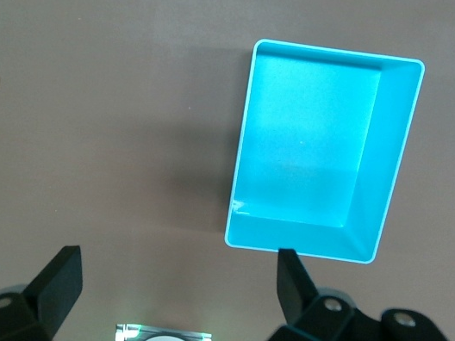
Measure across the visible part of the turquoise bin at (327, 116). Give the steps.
True size ≈ 25.3 cm
Edge pixels: (240, 140), (399, 164)
Size in pixels = √((399 - 240)² + (164 - 140)²) = 161 px
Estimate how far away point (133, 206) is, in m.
0.63
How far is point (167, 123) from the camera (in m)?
0.59
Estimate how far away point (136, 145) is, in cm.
60.1
